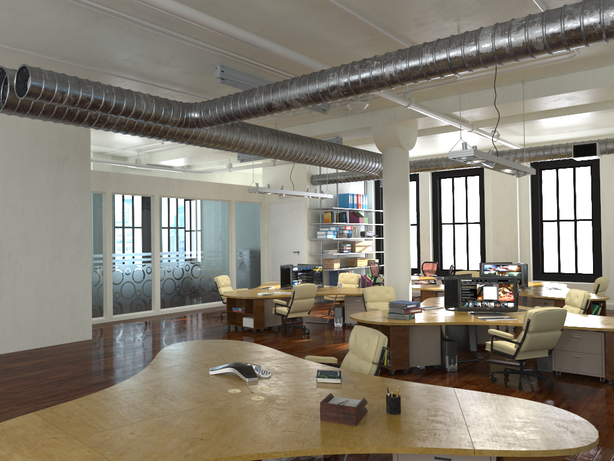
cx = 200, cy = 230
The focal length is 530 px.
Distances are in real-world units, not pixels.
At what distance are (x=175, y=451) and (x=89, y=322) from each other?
7.59 m

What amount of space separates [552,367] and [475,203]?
16219 mm

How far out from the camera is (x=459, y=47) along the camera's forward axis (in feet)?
15.3

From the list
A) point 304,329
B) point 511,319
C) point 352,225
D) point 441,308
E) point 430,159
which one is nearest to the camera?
point 511,319

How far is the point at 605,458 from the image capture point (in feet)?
14.8

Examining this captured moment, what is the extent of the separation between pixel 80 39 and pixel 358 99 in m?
5.26

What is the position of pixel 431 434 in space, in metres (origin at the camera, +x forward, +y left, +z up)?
(3.10, -1.35, -1.19)

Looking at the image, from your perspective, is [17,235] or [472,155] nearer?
[472,155]

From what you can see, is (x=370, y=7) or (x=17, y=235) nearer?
(x=370, y=7)

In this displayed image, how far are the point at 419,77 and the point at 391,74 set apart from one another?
255 mm

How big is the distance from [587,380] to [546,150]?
5776 mm

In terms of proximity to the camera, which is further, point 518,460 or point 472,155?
point 472,155

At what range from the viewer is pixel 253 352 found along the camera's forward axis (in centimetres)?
540

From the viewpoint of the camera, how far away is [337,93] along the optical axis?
18.3ft

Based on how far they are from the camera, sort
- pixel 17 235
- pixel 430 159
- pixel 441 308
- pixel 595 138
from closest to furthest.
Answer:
1. pixel 441 308
2. pixel 17 235
3. pixel 430 159
4. pixel 595 138

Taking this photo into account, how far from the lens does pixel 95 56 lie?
24.2ft

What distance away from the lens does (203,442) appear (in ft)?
9.95

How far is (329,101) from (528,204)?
39.0ft

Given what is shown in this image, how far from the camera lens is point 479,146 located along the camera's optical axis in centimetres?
1498

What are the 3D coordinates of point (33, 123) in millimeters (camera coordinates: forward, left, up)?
(9469, 2983, 1906)

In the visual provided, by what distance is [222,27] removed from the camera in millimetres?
5410

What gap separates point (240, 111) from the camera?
6.47 metres

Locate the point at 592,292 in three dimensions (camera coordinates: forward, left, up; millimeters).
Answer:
(11020, -8122, -1286)
